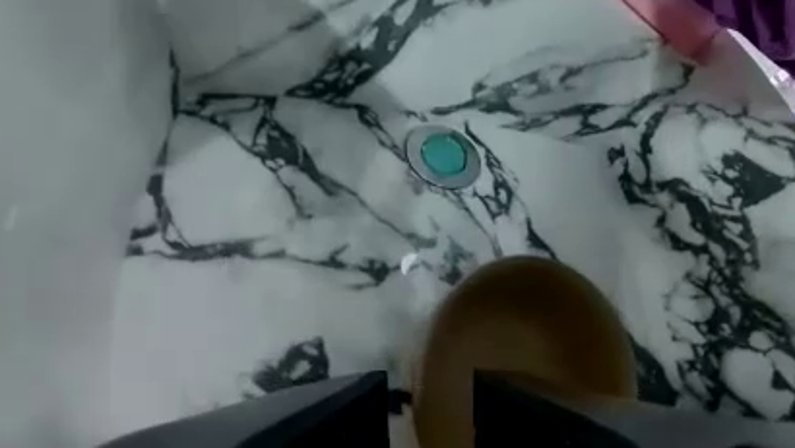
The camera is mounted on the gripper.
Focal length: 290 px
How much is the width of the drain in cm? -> 5.9
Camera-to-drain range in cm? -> 20.9
